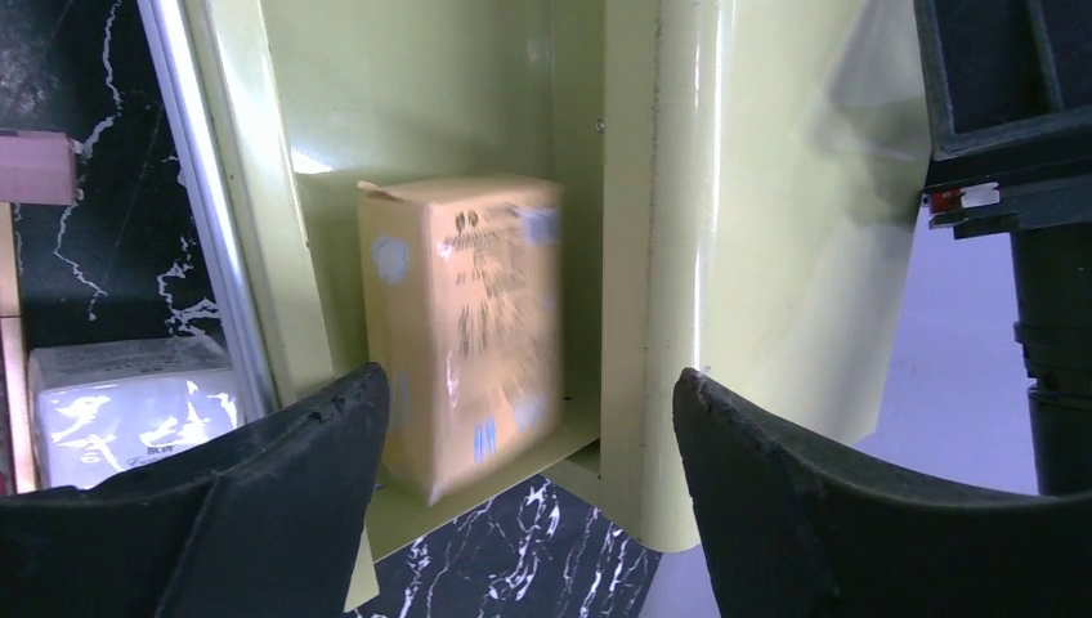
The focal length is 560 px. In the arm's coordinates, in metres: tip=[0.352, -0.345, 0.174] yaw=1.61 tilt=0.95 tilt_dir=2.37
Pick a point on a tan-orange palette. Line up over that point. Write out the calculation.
Tan-orange palette: at (464, 322)
Going straight down, the gripper lands at: (461, 354)
Error right in the image: about 0.002 m
Error up in the image: about 0.009 m
Image right, in the arm's axes = (cos(yaw), sin(yaw)) = (cos(1.61), sin(1.61)) = (-0.039, 0.999)
Image up, in the arm's axes = (-sin(yaw), cos(yaw)) = (-0.999, -0.039)
Move = error right * image right + error up * image up = 0.002 * (-0.039, 0.999) + 0.009 * (-0.999, -0.039) = (-0.009, 0.002) m
Goal = tip + move = (0.352, -0.345) + (-0.009, 0.002) = (0.343, -0.343) m
Length of the move = sqrt((-0.009)^2 + 0.002^2) = 0.009 m
Lined up before moving (within 0.02 m)? 0.009 < 0.02, so yes
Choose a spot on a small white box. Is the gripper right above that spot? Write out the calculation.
Small white box: at (129, 406)
Going straight down, the gripper lands at: (461, 354)
Error right in the image: about -0.073 m
Error up in the image: about -0.021 m
Image right, in the arm's axes = (cos(yaw), sin(yaw)) = (cos(1.61), sin(1.61)) = (-0.039, 0.999)
Image up, in the arm's axes = (-sin(yaw), cos(yaw)) = (-0.999, -0.039)
Move = error right * image right + error up * image up = -0.073 * (-0.039, 0.999) + (-0.021) * (-0.999, -0.039) = (0.024, -0.072) m
Goal = tip + move = (0.352, -0.345) + (0.024, -0.072) = (0.376, -0.417) m
Length of the move = sqrt(0.024^2 + (-0.072)^2) = 0.076 m
Lined up (within 0.02 m)? 0.076 >= 0.02, so no
